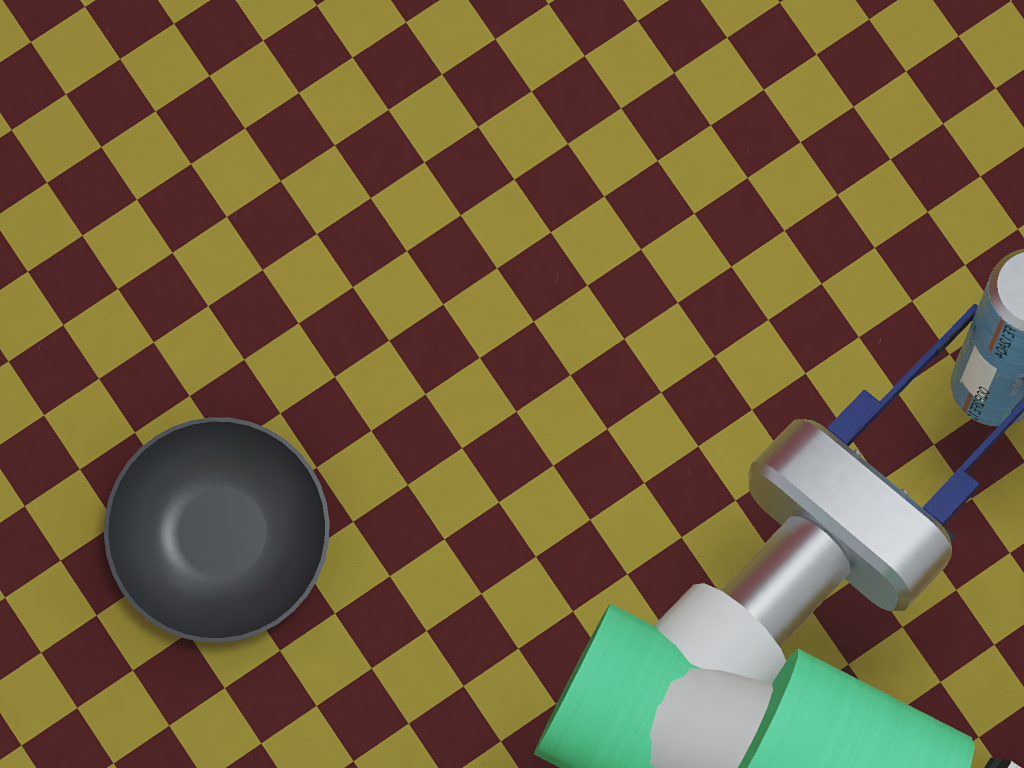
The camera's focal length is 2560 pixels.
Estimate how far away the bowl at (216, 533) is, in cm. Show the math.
Real size ≈ 15.5 cm
Edges: (216, 417), (216, 641)
Size in the image = 641 − 417 = 224 px
Depth = focal length × real size / size in the image = 2560 × 15.5 / 224 = 177.1 cm
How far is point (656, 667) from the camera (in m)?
1.333
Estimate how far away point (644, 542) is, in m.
1.807
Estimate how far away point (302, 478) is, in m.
1.786
